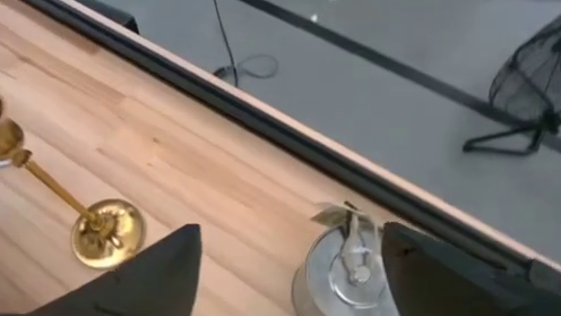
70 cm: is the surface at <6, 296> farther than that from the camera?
No.

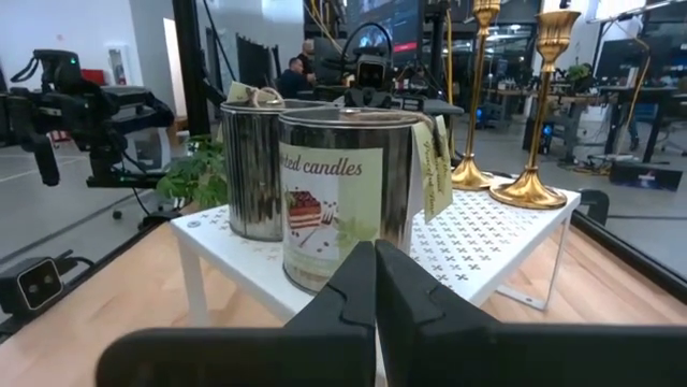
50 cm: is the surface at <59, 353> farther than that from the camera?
No.

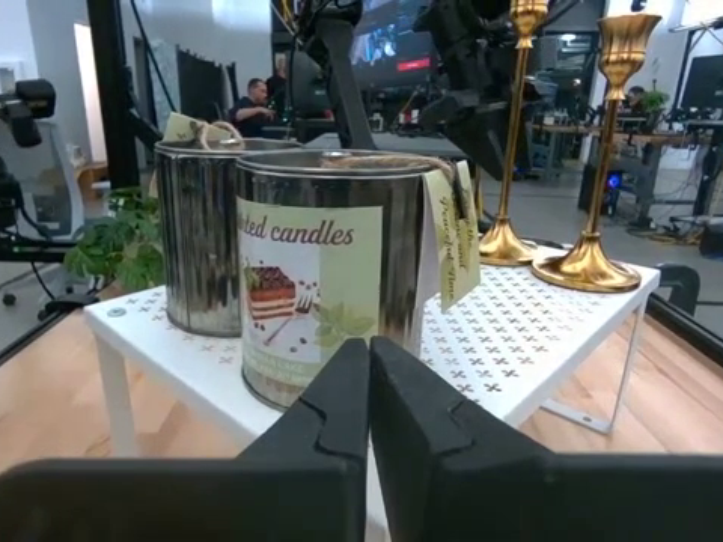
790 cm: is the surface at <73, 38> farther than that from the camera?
No.

